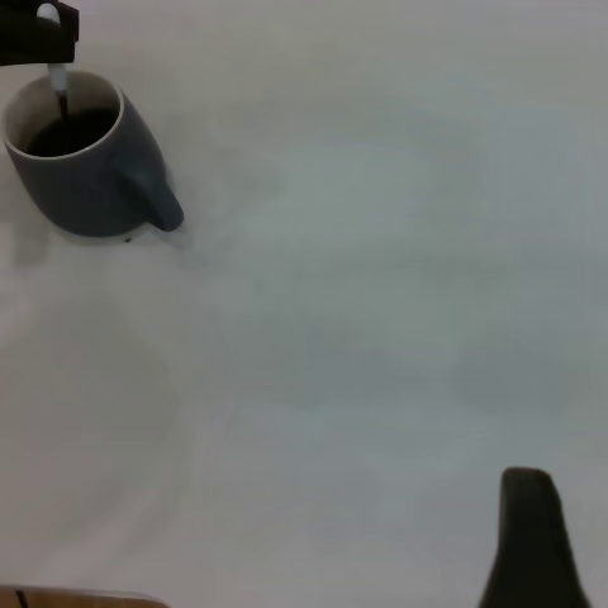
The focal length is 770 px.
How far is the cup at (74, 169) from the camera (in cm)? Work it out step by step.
True size ~ 9.3 cm
Edges: (29, 192), (149, 132)
Size in the image = sqrt((149 - 29)**2 + (192 - 132)**2) = 134 px
Distance = focal length * true size / size in the image = 770 * 9.3 / 134 = 53.4 cm
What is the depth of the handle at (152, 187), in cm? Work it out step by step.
True size ~ 2.8 cm
Edges: (136, 203), (164, 178)
Size in the image = sqrt((164 - 136)**2 + (203 - 178)**2) = 38 px
Distance = focal length * true size / size in the image = 770 * 2.8 / 38 = 56.7 cm
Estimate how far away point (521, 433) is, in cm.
49.8
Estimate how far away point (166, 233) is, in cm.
57.9
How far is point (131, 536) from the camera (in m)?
0.469
